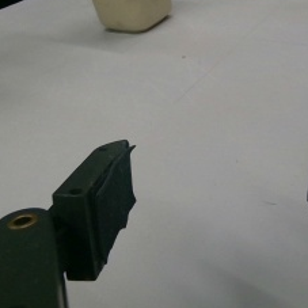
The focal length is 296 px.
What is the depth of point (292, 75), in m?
0.25
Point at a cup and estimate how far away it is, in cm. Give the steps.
Position in the image: (132, 10)
Opposite edges: (97, 12), (170, 12)
Span in pixels = 170 - 97 = 73 px
Physical span ≈ 9.2 cm
Distance from the camera = focal length · physical span / span in pixels = 296 · 9.2 / 73 = 37.3 cm
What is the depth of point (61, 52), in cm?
35.6
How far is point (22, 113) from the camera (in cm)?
26.3
